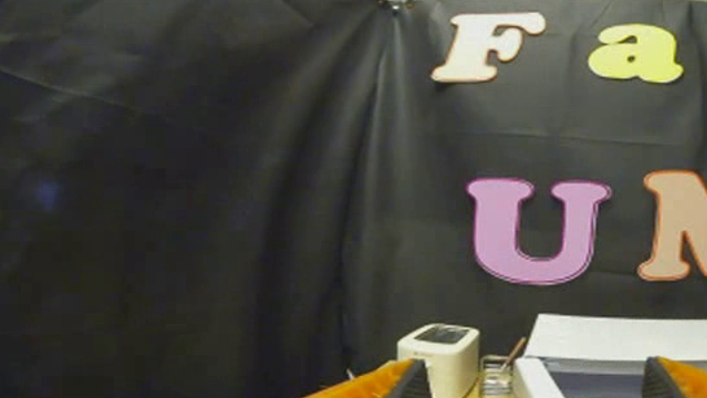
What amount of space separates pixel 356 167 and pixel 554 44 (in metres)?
0.534

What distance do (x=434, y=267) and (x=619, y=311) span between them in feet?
1.280

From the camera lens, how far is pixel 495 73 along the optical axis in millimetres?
804

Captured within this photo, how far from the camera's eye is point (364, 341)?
2.929 ft

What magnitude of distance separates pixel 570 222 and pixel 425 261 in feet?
1.018

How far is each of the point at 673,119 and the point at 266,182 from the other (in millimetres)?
826

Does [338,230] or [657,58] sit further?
[338,230]

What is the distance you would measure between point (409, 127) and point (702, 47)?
67.1 cm

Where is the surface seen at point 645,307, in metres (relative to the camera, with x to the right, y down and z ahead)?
(0.535, 0.245, 0.612)

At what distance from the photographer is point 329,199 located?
3.067 feet

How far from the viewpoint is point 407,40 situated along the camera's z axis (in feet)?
2.992

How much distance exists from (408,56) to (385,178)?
321mm

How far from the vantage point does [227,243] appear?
0.763m

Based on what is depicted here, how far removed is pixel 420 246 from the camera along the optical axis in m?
0.846

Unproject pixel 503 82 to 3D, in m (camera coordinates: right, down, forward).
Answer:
(0.296, -0.281, 0.792)

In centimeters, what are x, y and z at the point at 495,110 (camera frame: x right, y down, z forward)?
(28.1, -20.9, 79.5)

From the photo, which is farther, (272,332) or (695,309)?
(272,332)

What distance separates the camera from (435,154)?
33.42 inches

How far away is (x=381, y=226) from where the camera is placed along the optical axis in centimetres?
89.6

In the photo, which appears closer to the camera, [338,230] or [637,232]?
[637,232]

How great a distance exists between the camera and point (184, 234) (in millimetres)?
702
